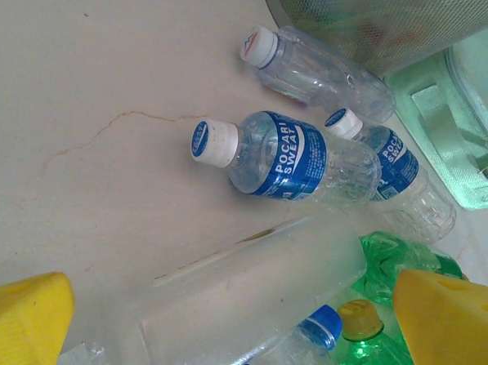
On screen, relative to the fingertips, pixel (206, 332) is lower.
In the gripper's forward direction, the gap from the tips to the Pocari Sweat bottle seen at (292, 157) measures 5.0 in.
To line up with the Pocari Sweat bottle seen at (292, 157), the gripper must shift right.
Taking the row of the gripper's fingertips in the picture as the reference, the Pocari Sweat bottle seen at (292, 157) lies above it.
